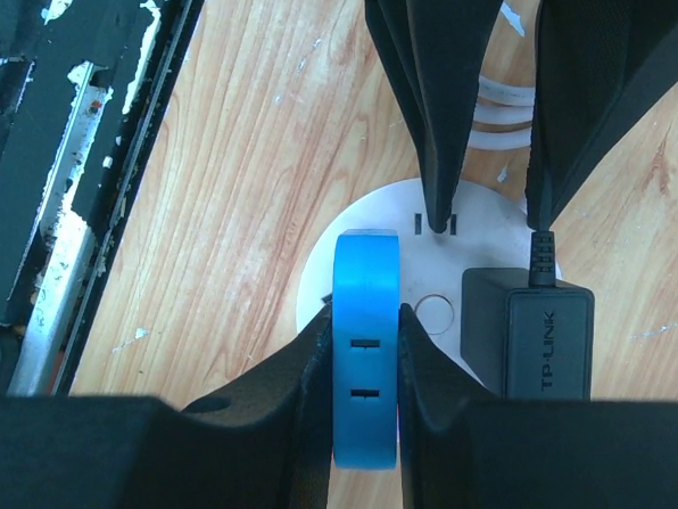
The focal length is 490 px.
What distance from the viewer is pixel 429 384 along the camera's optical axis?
0.084m

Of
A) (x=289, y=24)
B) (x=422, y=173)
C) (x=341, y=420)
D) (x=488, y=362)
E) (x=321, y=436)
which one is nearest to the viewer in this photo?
(x=321, y=436)

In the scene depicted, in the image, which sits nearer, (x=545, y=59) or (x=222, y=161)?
(x=545, y=59)

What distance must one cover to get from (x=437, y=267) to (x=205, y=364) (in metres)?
0.106

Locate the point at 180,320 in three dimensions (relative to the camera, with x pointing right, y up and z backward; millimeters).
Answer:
(-65, -27, -209)

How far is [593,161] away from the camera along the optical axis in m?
0.133

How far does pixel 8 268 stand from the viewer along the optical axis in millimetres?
209

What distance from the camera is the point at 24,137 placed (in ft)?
0.668

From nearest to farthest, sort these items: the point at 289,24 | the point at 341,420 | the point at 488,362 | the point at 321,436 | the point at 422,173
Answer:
1. the point at 321,436
2. the point at 341,420
3. the point at 488,362
4. the point at 422,173
5. the point at 289,24

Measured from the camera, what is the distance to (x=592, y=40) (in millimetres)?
122

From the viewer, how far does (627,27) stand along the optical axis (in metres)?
0.107

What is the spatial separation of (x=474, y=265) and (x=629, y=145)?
94mm

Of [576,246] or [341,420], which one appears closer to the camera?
[341,420]

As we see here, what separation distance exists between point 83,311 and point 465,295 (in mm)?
155

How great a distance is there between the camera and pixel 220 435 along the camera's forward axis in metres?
0.045

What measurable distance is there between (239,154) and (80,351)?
0.345 ft

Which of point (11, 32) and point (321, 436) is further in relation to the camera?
point (11, 32)

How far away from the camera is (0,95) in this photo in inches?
7.95

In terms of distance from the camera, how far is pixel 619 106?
116mm

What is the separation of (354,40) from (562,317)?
0.444 ft

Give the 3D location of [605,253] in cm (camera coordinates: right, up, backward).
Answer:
(11.7, 0.0, -20.3)

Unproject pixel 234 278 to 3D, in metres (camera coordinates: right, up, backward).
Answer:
(-0.042, -0.010, -0.207)

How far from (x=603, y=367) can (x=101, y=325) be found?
215 millimetres
